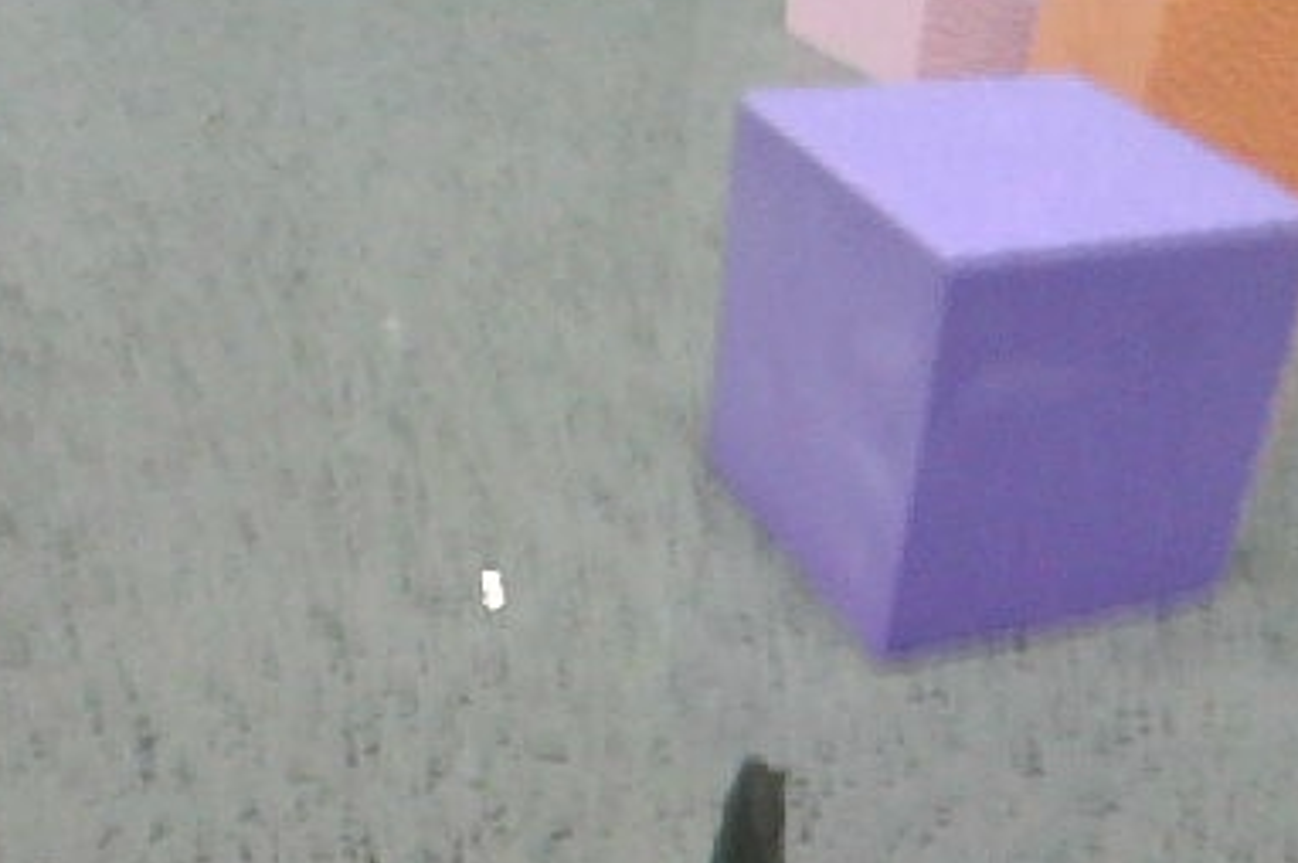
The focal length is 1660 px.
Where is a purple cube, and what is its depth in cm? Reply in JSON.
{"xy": [1004, 351], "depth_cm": 20.9}
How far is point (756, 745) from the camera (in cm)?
21.5
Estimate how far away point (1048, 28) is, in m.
0.39
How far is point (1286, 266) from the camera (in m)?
0.22
